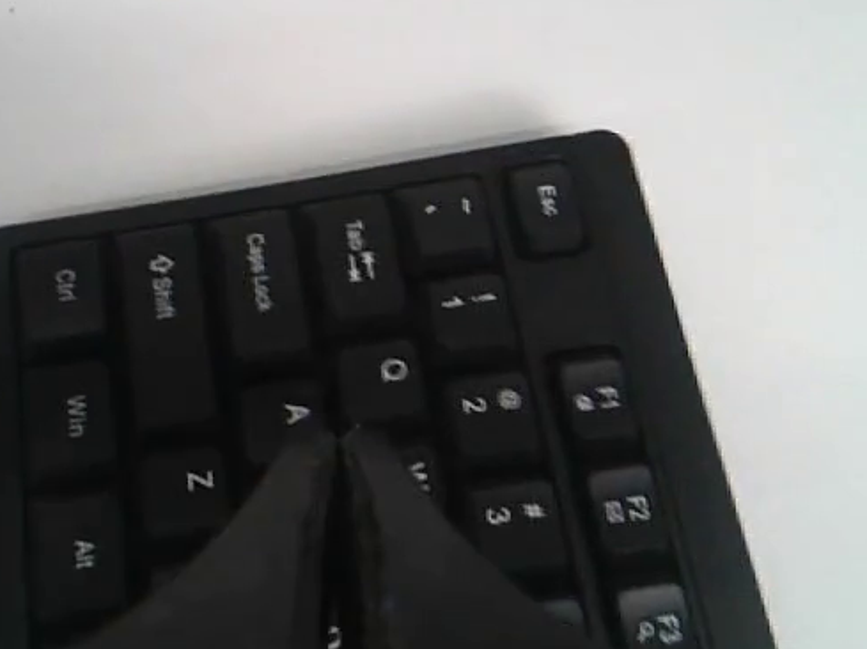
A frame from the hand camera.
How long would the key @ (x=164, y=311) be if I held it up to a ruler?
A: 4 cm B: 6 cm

A

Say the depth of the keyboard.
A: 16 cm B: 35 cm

A

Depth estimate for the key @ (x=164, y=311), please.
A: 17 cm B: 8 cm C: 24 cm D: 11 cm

A

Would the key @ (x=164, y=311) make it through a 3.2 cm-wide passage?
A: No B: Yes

B

